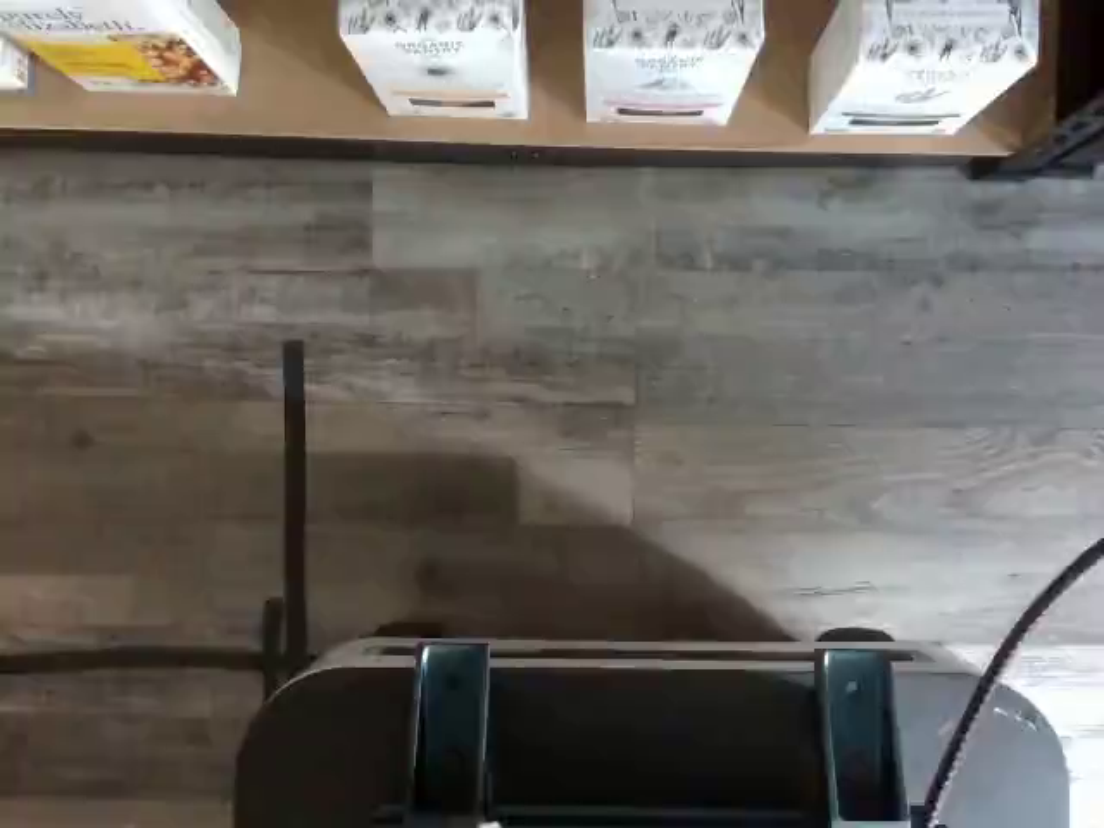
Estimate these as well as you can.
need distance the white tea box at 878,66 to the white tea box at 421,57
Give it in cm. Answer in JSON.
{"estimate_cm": 32.1}
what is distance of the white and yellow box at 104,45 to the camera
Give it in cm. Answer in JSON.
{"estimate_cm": 78.6}
